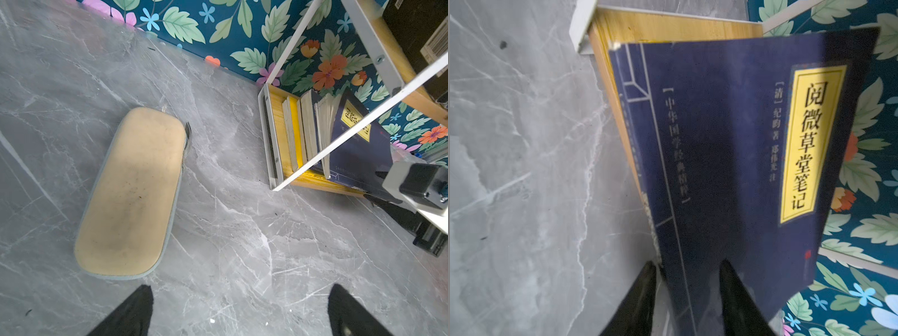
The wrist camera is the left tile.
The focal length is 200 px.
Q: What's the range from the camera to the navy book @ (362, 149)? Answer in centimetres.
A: About 34.6 centimetres from the camera.
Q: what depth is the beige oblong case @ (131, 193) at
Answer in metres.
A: I'd estimate 0.191 metres.
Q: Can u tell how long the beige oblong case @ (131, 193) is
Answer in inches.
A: I'd put the beige oblong case @ (131, 193) at 6.7 inches.
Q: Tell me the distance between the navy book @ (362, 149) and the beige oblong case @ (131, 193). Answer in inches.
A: 14.0 inches
